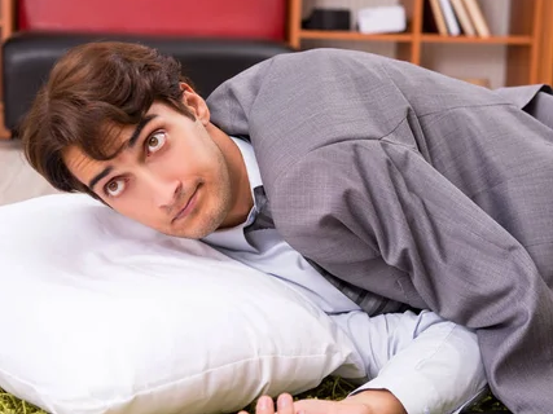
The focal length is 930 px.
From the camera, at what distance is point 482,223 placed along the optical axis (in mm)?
1130

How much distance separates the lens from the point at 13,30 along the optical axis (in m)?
4.08

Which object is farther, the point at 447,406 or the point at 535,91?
the point at 535,91

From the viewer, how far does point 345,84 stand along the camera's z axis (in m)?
1.25

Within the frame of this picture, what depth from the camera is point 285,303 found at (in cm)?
119

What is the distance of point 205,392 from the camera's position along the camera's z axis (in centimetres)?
106

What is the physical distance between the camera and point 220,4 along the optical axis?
4216 mm

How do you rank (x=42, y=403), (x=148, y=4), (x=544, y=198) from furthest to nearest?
1. (x=148, y=4)
2. (x=544, y=198)
3. (x=42, y=403)

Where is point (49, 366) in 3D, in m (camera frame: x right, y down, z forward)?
(-0.25, 0.18, 1.03)

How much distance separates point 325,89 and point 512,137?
0.29m

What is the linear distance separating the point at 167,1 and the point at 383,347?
3.20m

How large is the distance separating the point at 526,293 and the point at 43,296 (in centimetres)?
58

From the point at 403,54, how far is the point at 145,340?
357cm

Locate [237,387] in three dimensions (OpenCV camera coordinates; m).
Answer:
(-0.05, 0.21, 1.10)

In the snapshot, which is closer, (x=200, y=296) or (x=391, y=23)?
(x=200, y=296)

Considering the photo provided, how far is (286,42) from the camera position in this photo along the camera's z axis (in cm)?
405

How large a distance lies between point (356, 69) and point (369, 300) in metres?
0.33

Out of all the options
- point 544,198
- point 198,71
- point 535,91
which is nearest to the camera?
point 544,198

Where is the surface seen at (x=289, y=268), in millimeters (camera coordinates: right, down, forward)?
(18, 87, 1314)

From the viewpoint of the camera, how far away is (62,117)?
1.17 m

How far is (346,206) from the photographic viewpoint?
112 cm

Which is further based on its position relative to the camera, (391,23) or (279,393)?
(391,23)

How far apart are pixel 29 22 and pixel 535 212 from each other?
3.30 metres
